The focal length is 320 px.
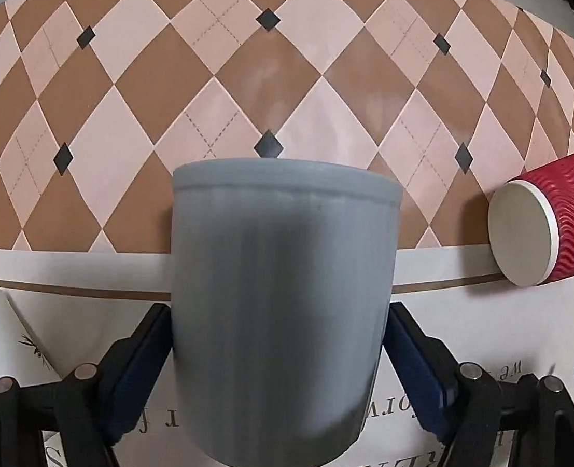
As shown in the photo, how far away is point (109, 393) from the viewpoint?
0.065 metres

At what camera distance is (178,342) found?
0.100 metres

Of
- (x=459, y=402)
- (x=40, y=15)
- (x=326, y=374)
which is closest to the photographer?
(x=459, y=402)

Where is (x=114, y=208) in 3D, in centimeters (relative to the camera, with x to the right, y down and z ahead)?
(-9.7, -1.3, 16.1)

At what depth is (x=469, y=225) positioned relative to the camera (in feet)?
0.602

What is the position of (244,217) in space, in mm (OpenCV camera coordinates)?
(-11, -4, 83)

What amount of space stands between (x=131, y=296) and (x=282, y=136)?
122mm

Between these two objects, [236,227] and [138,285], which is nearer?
[236,227]

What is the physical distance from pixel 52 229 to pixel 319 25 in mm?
211

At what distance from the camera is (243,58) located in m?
0.168

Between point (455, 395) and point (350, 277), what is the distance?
1.79 inches

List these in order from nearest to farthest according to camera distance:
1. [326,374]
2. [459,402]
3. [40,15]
[459,402] → [326,374] → [40,15]

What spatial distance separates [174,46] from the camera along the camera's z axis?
6.42 inches

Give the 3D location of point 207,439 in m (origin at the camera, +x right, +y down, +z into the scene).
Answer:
(-0.027, 0.073, 0.093)

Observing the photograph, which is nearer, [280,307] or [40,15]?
[280,307]

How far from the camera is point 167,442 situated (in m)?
0.165

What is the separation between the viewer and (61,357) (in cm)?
15.1

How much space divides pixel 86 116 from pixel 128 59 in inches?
1.75

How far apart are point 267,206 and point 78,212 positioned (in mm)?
140

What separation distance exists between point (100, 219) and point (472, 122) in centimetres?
24.7

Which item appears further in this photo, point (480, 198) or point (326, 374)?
point (480, 198)

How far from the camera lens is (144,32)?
0.161m

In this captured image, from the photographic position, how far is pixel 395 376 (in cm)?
17.8
